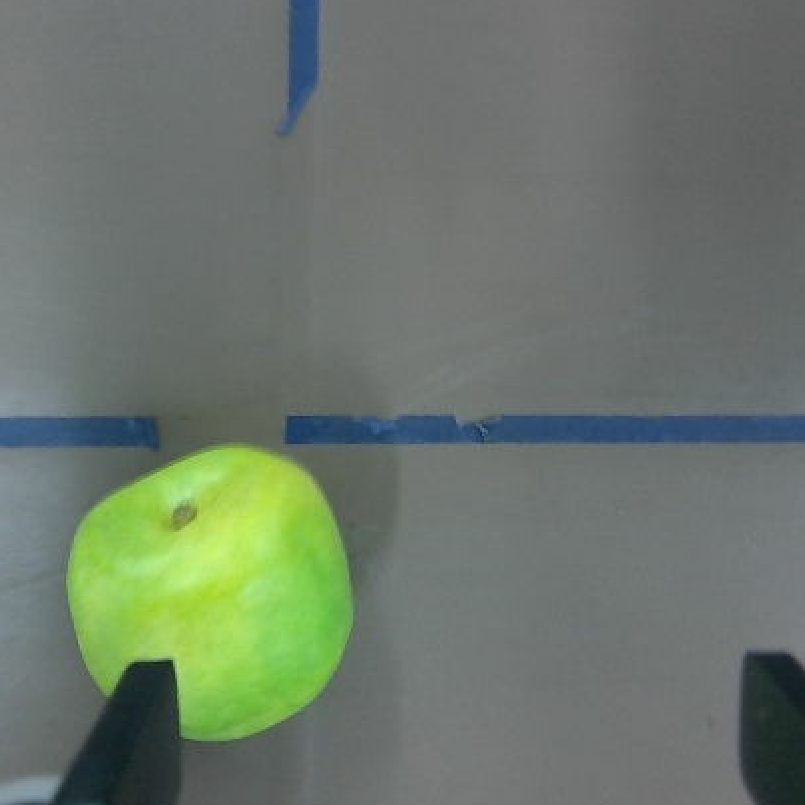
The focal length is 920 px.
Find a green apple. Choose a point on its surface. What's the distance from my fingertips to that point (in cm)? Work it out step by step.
Where the fingertips would meet: at (453, 675), depth ≈ 16.0 cm
Green apple: at (206, 568), depth ≈ 24.9 cm
Forward = object depth − fingertip depth = 24.9 − 16.0 = 8.9 cm
Right of the fingertips ≈ -6.0 cm
Down from the fingertips ≈ 0.3 cm
Total distance = √(forward² + right² + down²) = √(8.9² + (-6.0)² + 0.3²) = 10.7 cm
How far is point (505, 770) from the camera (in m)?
0.329
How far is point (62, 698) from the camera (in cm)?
30.9
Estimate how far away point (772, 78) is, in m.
0.330
